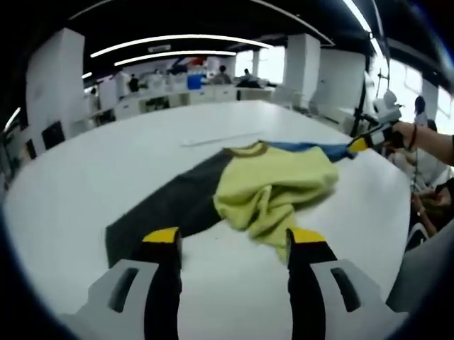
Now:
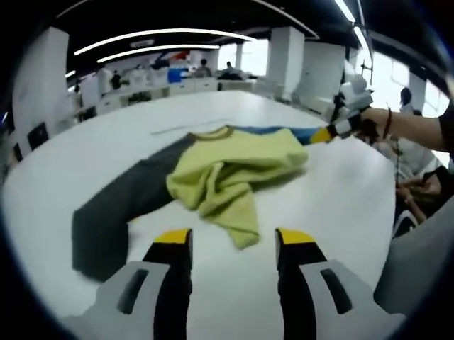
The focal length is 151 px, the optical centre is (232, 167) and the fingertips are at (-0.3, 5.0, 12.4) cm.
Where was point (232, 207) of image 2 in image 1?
[279, 228]
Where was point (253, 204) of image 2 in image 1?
[295, 223]
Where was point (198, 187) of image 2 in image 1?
[249, 209]
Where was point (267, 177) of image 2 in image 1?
[307, 198]
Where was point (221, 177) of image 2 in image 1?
[268, 199]
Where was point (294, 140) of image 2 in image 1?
[325, 159]
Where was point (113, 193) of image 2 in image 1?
[153, 210]
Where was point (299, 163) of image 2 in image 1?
[332, 184]
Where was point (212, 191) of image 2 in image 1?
[264, 214]
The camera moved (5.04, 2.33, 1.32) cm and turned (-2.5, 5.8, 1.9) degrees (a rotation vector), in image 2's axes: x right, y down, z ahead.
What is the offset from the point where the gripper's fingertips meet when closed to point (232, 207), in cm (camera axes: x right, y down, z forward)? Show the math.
Same point in image 1: (279, 228)
Lens distortion: too large to triangulate
Depth by eye ~ 19.1 cm
Right of the camera ~ -0.1 cm
Down from the camera ~ 5.3 cm
Offset = (right, down, depth) - fingertips = (-0.1, 5.3, 19.1) - (-0.3, 5.0, 12.4) = (0.2, 0.3, 6.7) cm
Between the fingers? no
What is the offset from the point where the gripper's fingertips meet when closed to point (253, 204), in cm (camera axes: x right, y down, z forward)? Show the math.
Same point in image 1: (295, 223)
Lens distortion: too large to triangulate
Depth by eye ~ 20.0 cm
Right of the camera ~ 2.8 cm
Down from the camera ~ 5.1 cm
Offset = (right, down, depth) - fingertips = (2.8, 5.1, 20.0) - (-0.3, 5.0, 12.4) = (3.1, 0.1, 7.6) cm
Between the fingers? no
